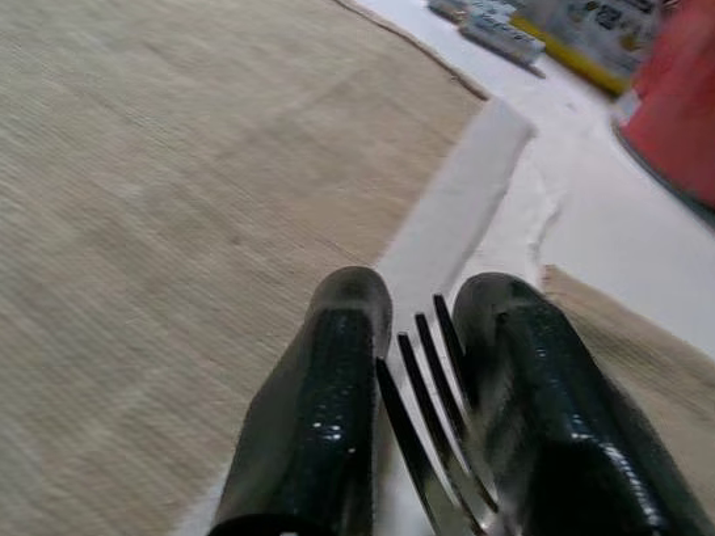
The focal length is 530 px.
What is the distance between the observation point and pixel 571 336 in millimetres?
73

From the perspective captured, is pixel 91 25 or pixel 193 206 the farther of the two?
pixel 91 25

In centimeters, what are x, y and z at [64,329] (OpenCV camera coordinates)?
(-5.0, 1.0, 9.2)

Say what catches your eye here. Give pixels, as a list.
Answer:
- fork (433, 438)

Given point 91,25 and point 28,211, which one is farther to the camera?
point 91,25

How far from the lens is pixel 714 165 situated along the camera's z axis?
22.3cm

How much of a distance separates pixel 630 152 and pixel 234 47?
0.628 feet

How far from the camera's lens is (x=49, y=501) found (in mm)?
75

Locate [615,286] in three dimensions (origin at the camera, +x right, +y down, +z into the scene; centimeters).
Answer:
(8.3, 0.6, 16.6)

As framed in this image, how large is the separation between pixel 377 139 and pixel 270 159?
0.042 meters

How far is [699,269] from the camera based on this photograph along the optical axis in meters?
0.197

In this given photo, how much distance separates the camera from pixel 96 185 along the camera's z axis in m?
0.116

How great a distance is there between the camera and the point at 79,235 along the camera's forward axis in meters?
0.106

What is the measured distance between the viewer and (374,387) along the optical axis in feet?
0.246

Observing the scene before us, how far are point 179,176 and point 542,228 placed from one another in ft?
0.378

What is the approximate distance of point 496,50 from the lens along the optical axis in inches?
11.23

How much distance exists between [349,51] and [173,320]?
0.148 m

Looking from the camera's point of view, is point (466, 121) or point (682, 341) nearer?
point (682, 341)
